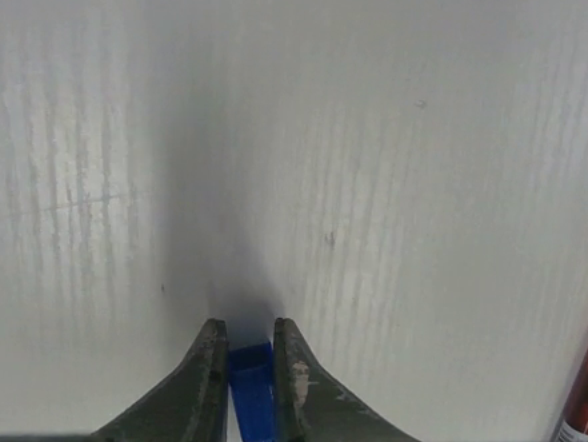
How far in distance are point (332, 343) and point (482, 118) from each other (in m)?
0.068

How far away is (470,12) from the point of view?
5.26 inches

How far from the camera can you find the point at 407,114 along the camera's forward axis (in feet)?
0.454

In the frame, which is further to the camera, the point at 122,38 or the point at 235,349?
the point at 235,349

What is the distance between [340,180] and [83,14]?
0.223ft

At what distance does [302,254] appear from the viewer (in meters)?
0.145

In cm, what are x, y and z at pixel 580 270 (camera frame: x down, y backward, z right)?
(1.3, -15.9, 7.7)

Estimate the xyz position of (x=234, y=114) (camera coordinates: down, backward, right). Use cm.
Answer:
(-2.4, -13.2, -1.4)

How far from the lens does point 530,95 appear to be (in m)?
0.141

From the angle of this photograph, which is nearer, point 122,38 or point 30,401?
point 122,38

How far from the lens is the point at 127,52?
12.5cm

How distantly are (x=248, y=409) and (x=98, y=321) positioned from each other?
0.147 ft

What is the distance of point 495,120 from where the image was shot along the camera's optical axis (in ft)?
0.466

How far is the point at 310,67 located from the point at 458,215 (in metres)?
0.053

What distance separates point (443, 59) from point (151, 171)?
0.072 m

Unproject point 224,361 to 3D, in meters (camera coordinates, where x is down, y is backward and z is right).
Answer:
(0.030, -0.122, -0.015)

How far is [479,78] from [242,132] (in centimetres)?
5.7

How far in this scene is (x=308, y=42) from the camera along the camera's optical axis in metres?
0.130

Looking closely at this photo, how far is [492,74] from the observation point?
0.139 m

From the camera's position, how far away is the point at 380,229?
14.6 centimetres

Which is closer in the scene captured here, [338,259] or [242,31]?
[242,31]
